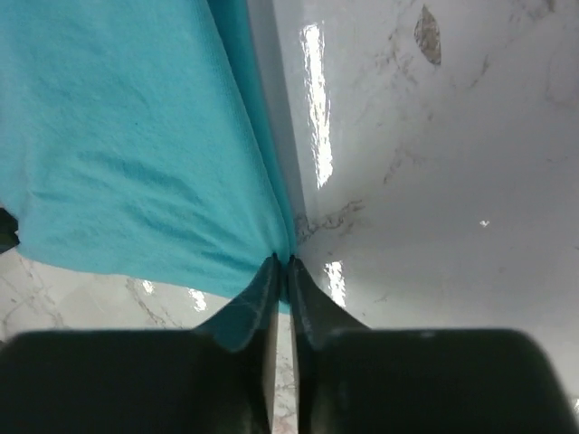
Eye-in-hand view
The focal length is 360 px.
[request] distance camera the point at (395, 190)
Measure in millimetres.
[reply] 115 mm
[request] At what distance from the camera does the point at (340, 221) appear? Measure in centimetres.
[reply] 13 cm
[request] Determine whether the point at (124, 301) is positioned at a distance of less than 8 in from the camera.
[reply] No
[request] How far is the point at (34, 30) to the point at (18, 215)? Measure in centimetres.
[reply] 13 cm
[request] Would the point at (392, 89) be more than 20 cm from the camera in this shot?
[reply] No
